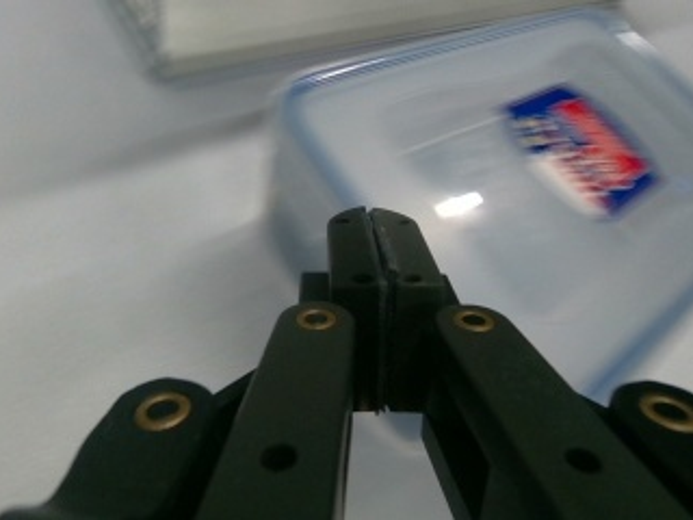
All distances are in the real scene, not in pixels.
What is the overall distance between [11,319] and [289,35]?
0.18 meters

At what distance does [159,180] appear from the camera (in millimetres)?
181

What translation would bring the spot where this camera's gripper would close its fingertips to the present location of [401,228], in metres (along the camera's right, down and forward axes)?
(0.010, -0.003, 0.000)

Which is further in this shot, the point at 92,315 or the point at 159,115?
the point at 159,115

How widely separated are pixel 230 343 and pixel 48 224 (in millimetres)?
75

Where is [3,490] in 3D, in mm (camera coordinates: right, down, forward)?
(-89, 60, 119)

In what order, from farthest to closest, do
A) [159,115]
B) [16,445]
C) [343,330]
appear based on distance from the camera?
[159,115] → [16,445] → [343,330]

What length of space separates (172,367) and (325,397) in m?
0.10

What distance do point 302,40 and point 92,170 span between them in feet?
0.41

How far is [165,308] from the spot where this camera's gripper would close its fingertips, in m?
0.08

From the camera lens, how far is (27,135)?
17.2 centimetres

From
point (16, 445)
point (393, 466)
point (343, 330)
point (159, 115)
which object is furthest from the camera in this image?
point (159, 115)

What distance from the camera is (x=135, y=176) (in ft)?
0.59

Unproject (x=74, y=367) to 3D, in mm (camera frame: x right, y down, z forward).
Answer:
(-82, 32, 139)

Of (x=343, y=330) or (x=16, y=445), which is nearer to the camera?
(x=343, y=330)

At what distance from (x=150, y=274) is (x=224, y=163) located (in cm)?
5.8

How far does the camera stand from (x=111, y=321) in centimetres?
14.9

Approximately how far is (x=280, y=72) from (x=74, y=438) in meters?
0.18

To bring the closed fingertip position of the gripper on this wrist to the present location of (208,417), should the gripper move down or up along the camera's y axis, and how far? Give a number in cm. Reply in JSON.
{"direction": "down", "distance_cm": 2.5}

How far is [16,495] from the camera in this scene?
120 millimetres

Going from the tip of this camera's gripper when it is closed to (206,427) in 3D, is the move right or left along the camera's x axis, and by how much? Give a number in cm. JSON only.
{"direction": "left", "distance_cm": 2.0}

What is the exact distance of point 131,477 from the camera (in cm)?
5.1

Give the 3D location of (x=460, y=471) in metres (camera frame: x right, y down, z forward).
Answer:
(0.017, 0.032, 0.071)

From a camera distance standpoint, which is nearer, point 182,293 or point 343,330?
point 343,330

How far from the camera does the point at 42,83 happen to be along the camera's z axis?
0.606 feet

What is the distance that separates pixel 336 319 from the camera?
78 mm

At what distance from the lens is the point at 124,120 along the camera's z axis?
18.9 cm
